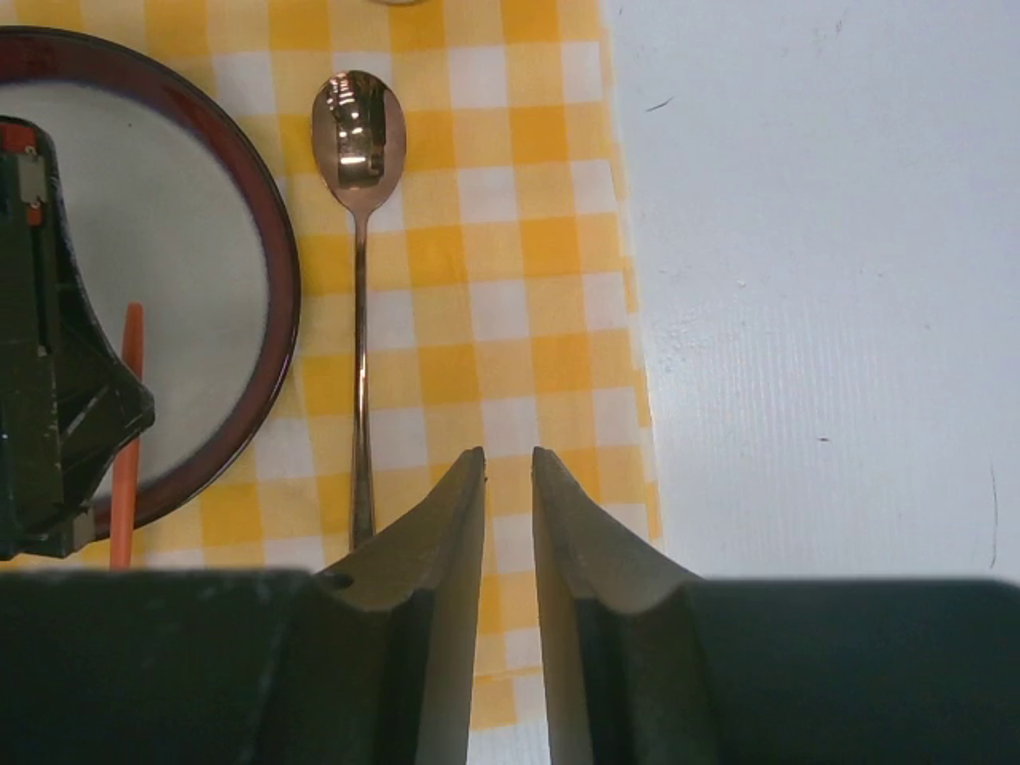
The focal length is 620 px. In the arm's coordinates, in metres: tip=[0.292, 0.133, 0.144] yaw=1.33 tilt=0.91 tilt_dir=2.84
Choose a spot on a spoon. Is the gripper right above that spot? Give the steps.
Spoon: at (359, 131)
Spot straight below the gripper: (487, 437)
Offset right in the picture ≈ -0.052 m
Offset up in the picture ≈ 0.124 m
Picture right, in the arm's axes = (cos(yaw), sin(yaw)) = (cos(1.33), sin(1.33)) = (0.238, 0.971)
Picture up, in the arm's axes = (-sin(yaw), cos(yaw)) = (-0.971, 0.238)
Move = offset right * picture right + offset up * picture up = -0.052 * (0.238, 0.971) + 0.124 * (-0.971, 0.238) = (-0.133, -0.021) m
Goal = tip + move = (0.292, 0.133) + (-0.133, -0.021) = (0.159, 0.112) m
Distance to move = sqrt((-0.133)^2 + (-0.021)^2) = 0.135 m
Lined up (within 0.02 m)? 0.135 >= 0.02, so no
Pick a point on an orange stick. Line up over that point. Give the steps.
Orange stick: at (125, 474)
Spot straight below the gripper: (487, 437)
Offset right in the picture ≈ -0.138 m
Offset up in the picture ≈ -0.011 m
Picture right, in the arm's axes = (cos(yaw), sin(yaw)) = (cos(1.33), sin(1.33)) = (0.238, 0.971)
Picture up, in the arm's axes = (-sin(yaw), cos(yaw)) = (-0.971, 0.238)
Move = offset right * picture right + offset up * picture up = -0.138 * (0.238, 0.971) + (-0.011) * (-0.971, 0.238) = (-0.022, -0.137) m
Goal = tip + move = (0.292, 0.133) + (-0.022, -0.137) = (0.270, -0.004) m
Distance to move = sqrt((-0.022)^2 + (-0.137)^2) = 0.139 m
Already lined up (within 0.02 m)? 0.139 >= 0.02, so no
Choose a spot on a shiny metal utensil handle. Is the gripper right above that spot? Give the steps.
Shiny metal utensil handle: at (362, 502)
Spot straight below the gripper: (487, 437)
Offset right in the picture ≈ -0.055 m
Offset up in the picture ≈ -0.028 m
Picture right, in the arm's axes = (cos(yaw), sin(yaw)) = (cos(1.33), sin(1.33)) = (0.238, 0.971)
Picture up, in the arm's axes = (-sin(yaw), cos(yaw)) = (-0.971, 0.238)
Move = offset right * picture right + offset up * picture up = -0.055 * (0.238, 0.971) + (-0.028) * (-0.971, 0.238) = (0.014, -0.060) m
Goal = tip + move = (0.292, 0.133) + (0.014, -0.060) = (0.306, 0.073) m
Distance to move = sqrt(0.014^2 + (-0.060)^2) = 0.062 m
Lined up (within 0.02 m)? 0.062 >= 0.02, so no
